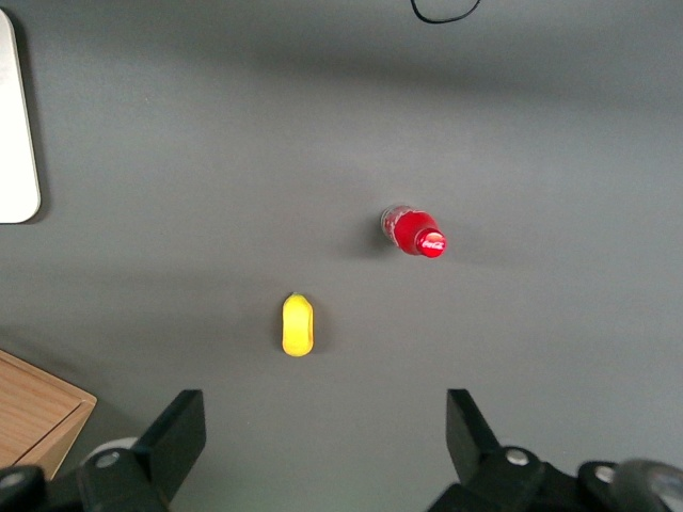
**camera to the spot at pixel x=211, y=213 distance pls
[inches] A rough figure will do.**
23 in.

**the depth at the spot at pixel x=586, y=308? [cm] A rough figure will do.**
65 cm.

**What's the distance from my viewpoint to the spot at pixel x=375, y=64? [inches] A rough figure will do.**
22 in.

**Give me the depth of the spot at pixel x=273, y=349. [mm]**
625 mm.

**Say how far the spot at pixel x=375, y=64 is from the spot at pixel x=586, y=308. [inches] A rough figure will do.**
19 in.

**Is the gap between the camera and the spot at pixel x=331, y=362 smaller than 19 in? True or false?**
False.

